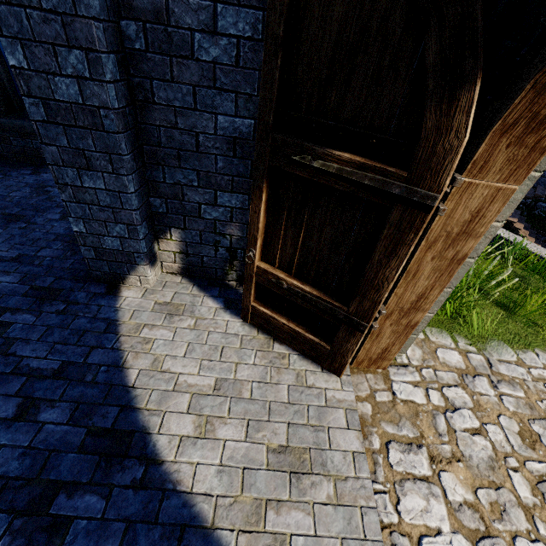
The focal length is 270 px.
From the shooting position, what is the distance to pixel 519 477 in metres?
2.46

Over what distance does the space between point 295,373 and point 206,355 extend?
0.99 meters

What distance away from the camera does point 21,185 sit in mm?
5184

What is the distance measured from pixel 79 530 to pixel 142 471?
1.45 ft

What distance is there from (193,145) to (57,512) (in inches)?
123

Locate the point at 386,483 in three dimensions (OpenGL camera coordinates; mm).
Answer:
(955, -1763, -2289)

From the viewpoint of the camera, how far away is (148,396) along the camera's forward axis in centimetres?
255

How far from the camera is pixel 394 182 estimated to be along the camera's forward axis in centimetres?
169

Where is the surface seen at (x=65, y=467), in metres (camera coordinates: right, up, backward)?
(-1.58, -1.48, -2.08)

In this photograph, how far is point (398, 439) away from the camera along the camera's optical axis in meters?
2.57

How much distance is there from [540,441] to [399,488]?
170 cm

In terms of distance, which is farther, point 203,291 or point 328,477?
point 203,291

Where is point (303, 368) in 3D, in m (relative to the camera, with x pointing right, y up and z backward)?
(0.33, -1.05, -2.98)

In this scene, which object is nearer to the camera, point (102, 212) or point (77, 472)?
point (77, 472)

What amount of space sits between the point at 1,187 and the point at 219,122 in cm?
513

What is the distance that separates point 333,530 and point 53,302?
3615 millimetres

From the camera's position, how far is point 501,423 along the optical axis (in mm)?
2826

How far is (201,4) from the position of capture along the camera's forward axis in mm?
2090

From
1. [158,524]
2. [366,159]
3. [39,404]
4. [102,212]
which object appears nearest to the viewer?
[366,159]

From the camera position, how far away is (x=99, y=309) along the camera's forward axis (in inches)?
127

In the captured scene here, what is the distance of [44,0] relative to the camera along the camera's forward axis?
1890 millimetres

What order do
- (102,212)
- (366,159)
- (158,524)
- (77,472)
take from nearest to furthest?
1. (366,159)
2. (158,524)
3. (77,472)
4. (102,212)

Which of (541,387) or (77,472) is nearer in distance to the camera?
(77,472)
